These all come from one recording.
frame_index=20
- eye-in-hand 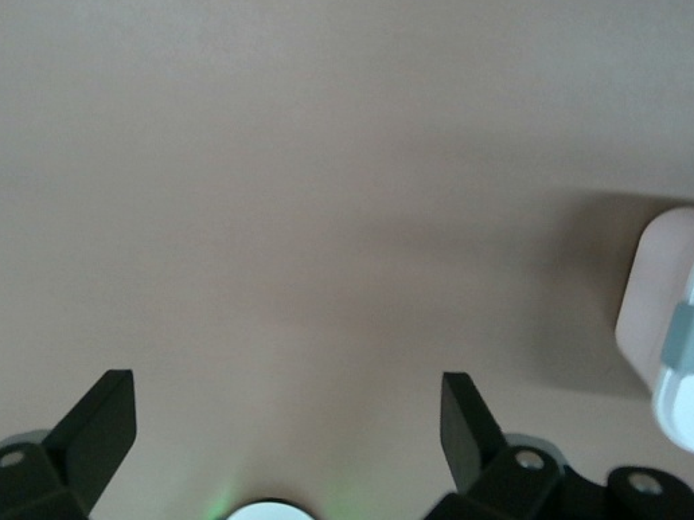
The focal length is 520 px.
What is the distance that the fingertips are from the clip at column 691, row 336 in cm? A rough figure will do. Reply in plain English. Distance from the fingertips to the clip at column 691, row 336: 45 centimeters.
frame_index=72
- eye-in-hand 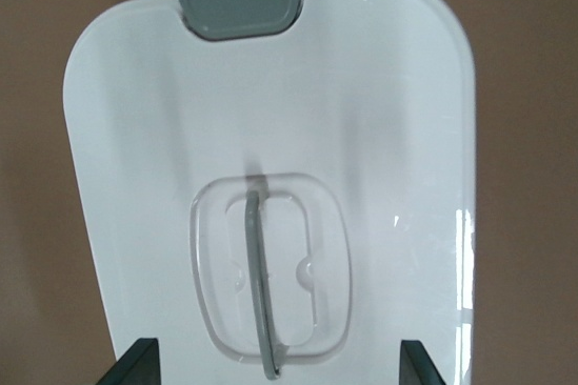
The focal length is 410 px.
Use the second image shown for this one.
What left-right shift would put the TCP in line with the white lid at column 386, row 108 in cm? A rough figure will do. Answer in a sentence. For the fingers to line up with the white lid at column 386, row 108, the hand should shift 5 centimeters right.
